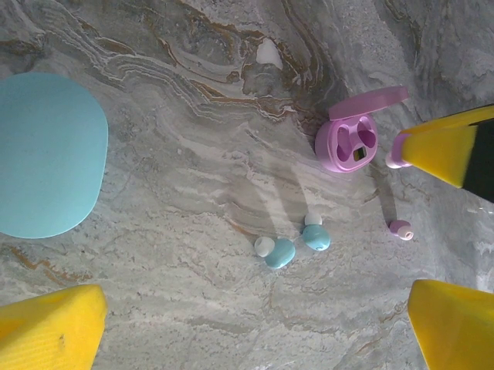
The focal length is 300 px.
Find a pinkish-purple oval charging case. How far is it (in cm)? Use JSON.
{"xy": [347, 138], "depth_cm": 21.6}
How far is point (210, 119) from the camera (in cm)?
17.1
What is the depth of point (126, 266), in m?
0.15
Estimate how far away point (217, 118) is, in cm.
17.4
